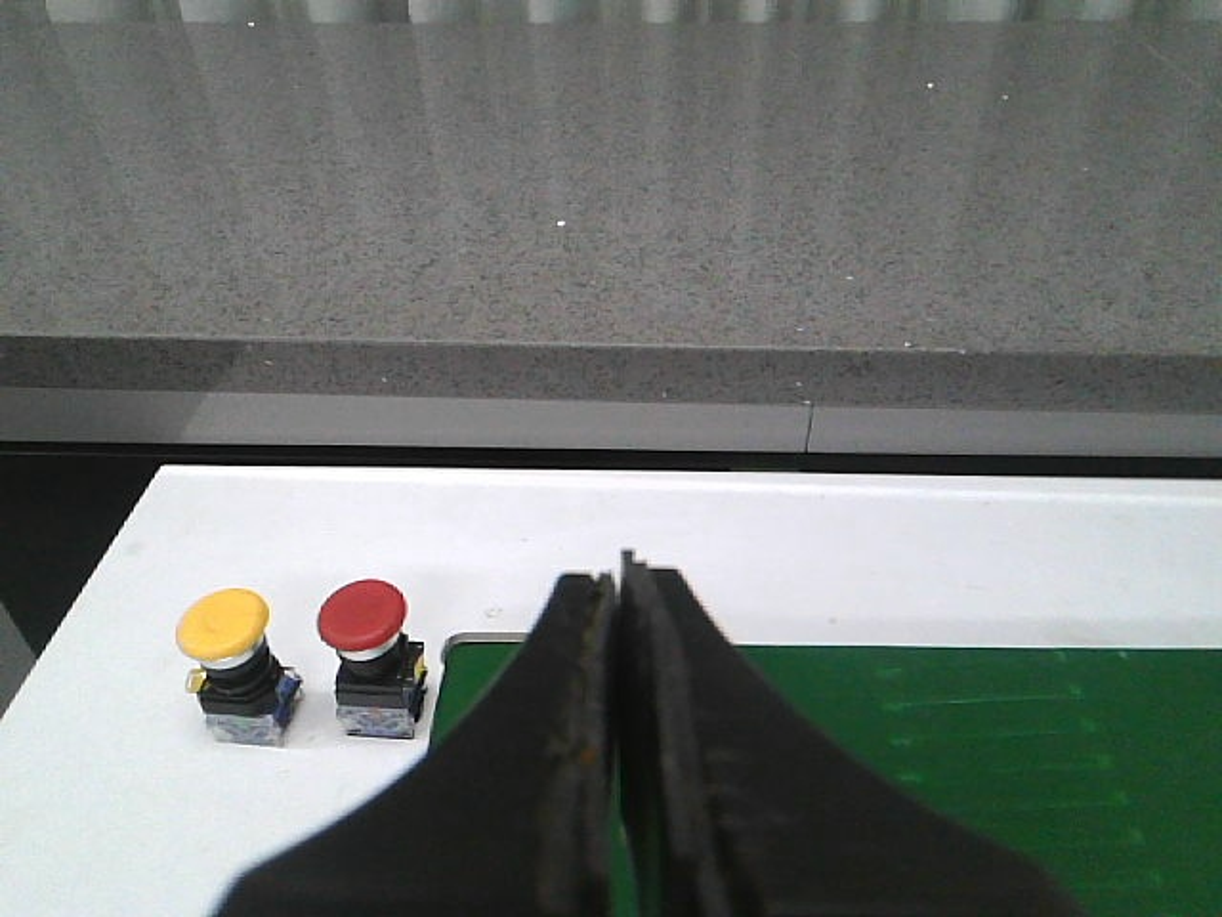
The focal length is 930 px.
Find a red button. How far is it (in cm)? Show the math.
Location: (365, 616)
Edges: (334, 646), (395, 585)
Size in the image = √((395 − 334)² + (646 − 585)²) = 86 px
Actual size ≈ 3.7 cm
Distance from the camera = focal length × actual size ÷ size in the image = 930 × 3.7 ÷ 86 = 40.0 cm
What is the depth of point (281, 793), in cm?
43.2
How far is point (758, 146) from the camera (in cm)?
75.7
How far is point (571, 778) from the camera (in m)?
0.073
